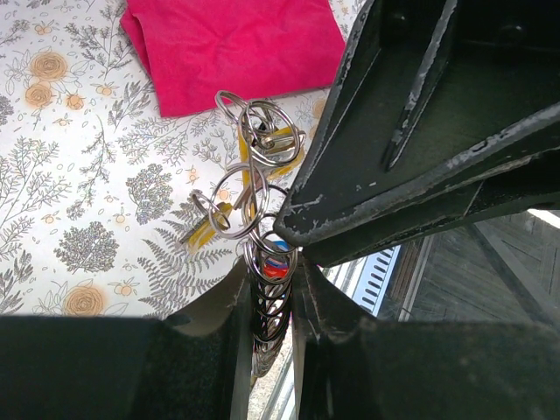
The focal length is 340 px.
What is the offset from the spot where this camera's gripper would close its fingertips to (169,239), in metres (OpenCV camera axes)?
(-0.127, 0.010, 0.245)

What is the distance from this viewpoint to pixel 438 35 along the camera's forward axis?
0.087 meters

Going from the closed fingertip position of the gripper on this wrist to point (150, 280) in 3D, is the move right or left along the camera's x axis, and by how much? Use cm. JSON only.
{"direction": "left", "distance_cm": 14.3}

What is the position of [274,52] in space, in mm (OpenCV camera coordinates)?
(-11, -226, 471)

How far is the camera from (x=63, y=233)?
1.209 feet

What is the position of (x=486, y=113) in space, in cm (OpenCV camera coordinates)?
(5.2, -2.6, 8.5)

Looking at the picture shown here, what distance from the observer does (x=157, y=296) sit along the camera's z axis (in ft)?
1.236

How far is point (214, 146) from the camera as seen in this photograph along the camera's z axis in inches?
17.12

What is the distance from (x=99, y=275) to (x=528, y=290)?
0.671 metres

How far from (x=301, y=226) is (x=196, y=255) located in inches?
12.64

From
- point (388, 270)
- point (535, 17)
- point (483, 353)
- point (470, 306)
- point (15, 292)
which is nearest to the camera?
point (483, 353)

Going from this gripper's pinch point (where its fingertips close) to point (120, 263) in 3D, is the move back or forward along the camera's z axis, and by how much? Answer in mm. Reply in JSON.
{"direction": "forward", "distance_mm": 226}

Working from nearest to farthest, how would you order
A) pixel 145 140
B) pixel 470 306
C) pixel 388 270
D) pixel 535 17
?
pixel 535 17
pixel 145 140
pixel 388 270
pixel 470 306

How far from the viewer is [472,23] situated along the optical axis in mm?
88

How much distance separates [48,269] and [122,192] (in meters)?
0.110

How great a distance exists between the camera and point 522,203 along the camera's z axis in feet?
0.355

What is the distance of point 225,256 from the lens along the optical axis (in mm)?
405

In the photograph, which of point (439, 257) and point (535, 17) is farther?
point (439, 257)

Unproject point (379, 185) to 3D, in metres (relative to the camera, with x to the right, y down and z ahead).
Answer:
(0.026, -0.008, 0.091)

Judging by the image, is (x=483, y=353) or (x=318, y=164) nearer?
(x=483, y=353)

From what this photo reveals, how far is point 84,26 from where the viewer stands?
1.411 ft

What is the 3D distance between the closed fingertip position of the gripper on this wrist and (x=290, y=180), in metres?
0.306

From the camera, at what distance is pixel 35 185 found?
37.3cm

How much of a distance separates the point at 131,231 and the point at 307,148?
0.808 feet

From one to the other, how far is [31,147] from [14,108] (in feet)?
0.172

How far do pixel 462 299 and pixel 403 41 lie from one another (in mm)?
1121

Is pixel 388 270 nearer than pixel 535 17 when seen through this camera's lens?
No
